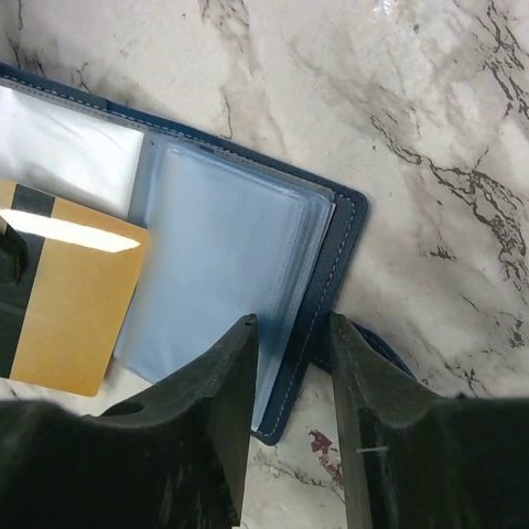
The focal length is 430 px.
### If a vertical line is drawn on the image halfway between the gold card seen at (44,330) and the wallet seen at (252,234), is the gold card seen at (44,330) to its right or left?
left

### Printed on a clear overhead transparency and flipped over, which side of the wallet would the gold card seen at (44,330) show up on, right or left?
right

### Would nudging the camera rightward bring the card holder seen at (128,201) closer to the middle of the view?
no

